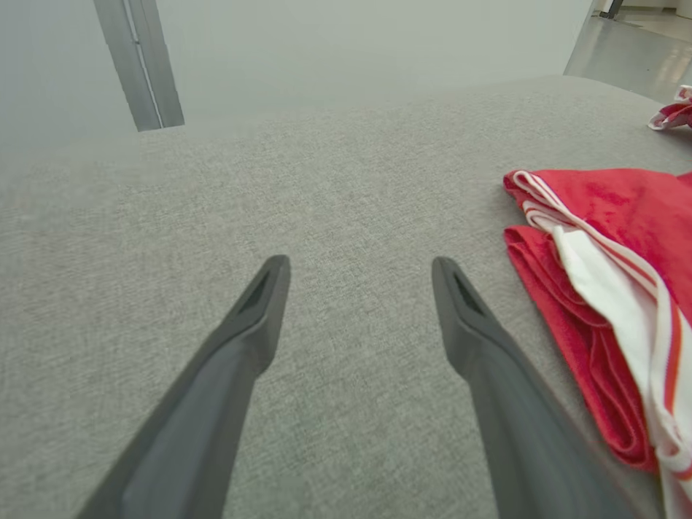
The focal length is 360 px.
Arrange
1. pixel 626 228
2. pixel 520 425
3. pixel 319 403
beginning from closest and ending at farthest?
pixel 520 425 < pixel 319 403 < pixel 626 228

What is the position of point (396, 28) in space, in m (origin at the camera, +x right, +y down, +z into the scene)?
(0.094, -0.428, 0.635)

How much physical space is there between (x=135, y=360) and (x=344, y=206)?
131mm

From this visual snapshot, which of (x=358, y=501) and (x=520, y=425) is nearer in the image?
(x=520, y=425)

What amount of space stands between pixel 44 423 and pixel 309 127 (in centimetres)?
26.2

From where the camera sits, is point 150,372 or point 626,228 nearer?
point 150,372

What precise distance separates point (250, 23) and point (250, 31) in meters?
0.011

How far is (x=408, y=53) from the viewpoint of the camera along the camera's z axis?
0.678 metres

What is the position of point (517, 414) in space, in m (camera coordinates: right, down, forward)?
(0.031, 0.028, 0.064)

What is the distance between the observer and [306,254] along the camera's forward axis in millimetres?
183

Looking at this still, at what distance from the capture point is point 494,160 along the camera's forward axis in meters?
0.267

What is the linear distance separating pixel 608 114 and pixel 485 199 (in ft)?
0.884

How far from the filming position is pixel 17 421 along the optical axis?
0.394 feet

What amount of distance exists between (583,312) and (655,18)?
14.811 ft

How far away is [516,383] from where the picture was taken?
0.068 meters

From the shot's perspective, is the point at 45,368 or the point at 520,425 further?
the point at 45,368

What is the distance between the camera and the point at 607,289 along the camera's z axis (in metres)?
0.150

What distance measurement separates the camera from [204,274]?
0.559 ft

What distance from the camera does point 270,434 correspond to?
12.4cm

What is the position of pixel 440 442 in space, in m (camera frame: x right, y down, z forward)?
(0.033, 0.064, 0.126)

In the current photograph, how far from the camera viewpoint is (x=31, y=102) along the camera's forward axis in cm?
47.5

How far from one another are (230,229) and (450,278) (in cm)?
13.6

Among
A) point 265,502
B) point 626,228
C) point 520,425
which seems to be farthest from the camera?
point 626,228
